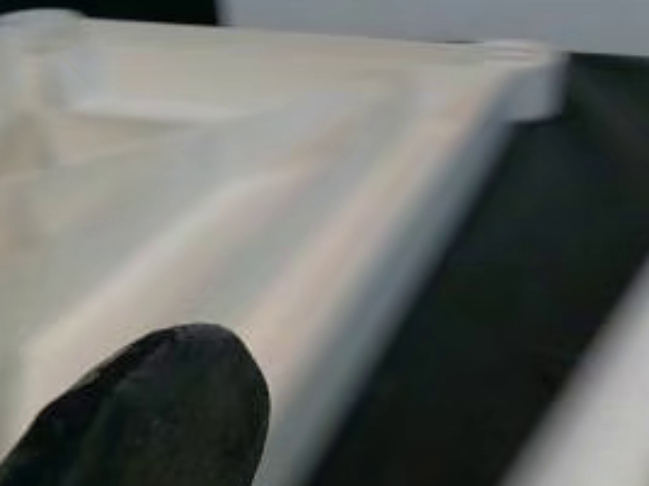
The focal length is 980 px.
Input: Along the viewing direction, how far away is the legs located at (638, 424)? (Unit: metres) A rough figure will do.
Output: ~0.20 metres.
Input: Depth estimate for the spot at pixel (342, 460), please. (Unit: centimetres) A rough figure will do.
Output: ~25 centimetres.
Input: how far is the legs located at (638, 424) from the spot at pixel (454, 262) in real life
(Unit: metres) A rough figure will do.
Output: ~0.14 metres.
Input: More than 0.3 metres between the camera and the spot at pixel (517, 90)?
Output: Yes.
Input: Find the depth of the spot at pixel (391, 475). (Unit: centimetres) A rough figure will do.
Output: ~24 centimetres.
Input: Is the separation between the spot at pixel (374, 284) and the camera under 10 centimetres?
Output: No.
